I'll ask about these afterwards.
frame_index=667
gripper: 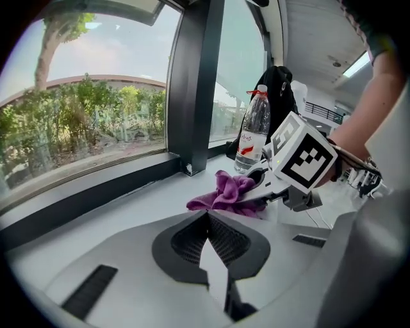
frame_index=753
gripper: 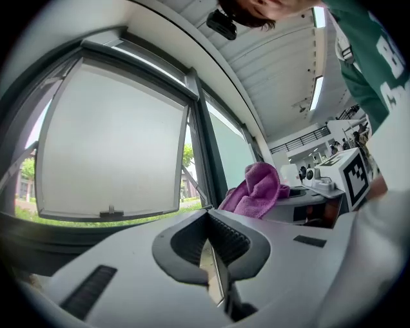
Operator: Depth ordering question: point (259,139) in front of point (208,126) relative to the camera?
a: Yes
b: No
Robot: b
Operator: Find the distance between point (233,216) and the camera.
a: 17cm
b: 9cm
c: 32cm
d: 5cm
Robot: b
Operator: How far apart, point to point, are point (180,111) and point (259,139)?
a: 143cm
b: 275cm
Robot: b
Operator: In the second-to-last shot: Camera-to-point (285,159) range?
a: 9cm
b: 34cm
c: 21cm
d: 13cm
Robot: a
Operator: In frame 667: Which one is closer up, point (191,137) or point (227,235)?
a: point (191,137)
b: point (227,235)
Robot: b
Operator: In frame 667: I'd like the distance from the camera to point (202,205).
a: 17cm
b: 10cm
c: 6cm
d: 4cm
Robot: a
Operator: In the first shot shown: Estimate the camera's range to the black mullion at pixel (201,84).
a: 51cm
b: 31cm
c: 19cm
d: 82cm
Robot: c
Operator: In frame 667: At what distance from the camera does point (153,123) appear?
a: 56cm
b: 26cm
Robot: b
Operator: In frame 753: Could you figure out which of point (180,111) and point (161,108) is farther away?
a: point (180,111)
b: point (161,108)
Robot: a
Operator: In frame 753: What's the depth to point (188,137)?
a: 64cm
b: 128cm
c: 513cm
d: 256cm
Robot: a
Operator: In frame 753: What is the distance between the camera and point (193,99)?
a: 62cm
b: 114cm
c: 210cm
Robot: a
